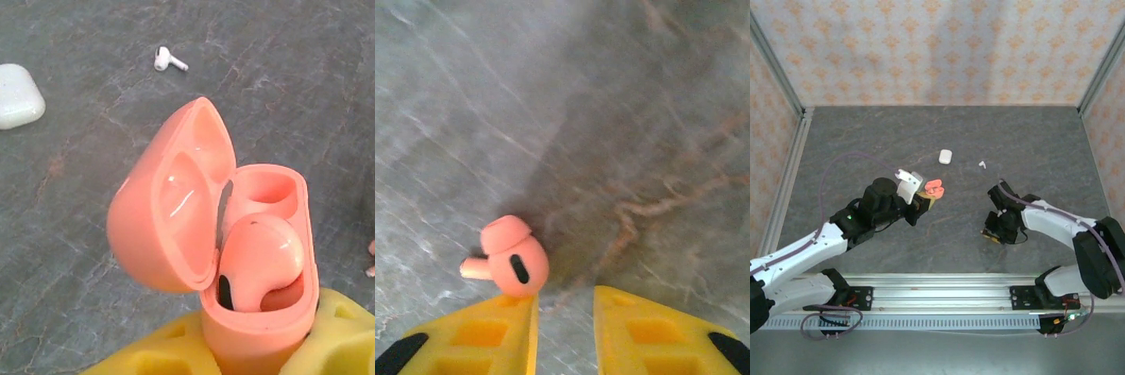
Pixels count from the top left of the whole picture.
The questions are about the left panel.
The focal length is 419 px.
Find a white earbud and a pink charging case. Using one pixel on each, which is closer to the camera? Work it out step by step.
White earbud: pixel (169, 58), depth ≈ 39.5 cm
Pink charging case: pixel (255, 334), depth ≈ 6.7 cm
Depths: 6.7 < 39.5
Closer: pink charging case
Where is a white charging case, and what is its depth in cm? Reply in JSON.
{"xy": [7, 95], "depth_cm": 31.8}
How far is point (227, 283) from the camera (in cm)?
7.4
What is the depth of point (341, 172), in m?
0.370
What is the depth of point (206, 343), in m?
0.074
